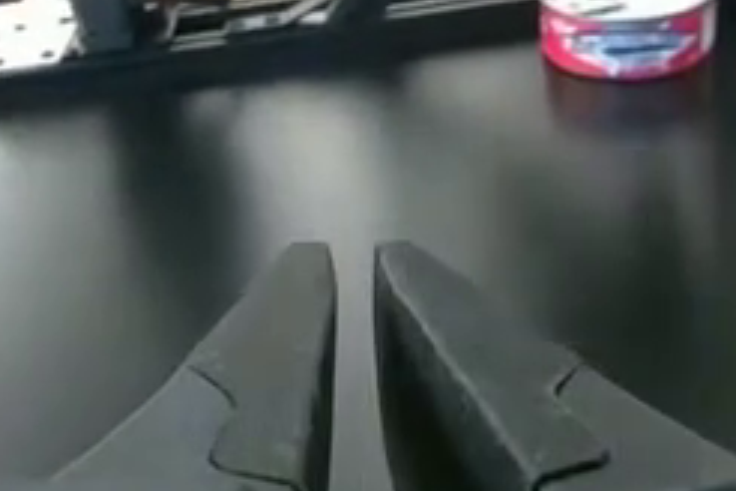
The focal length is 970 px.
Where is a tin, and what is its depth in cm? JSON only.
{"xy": [629, 10], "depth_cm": 46.2}
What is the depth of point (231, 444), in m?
0.06
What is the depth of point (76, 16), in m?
0.57
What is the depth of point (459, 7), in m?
0.55
